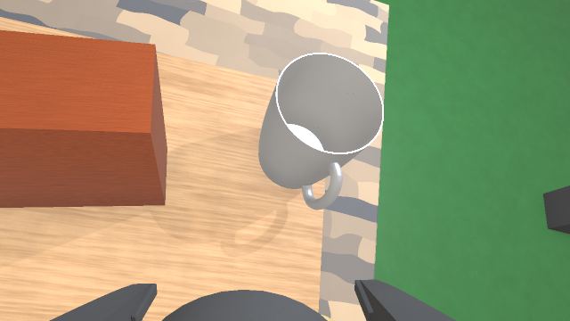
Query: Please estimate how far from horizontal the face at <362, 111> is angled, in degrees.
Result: 89
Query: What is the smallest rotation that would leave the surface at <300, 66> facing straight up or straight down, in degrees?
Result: 90
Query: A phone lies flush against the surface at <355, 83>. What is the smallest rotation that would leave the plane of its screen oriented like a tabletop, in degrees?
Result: 90
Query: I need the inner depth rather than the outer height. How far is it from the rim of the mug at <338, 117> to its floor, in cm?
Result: 11.5
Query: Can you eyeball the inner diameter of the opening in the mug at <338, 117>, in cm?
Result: 8.8
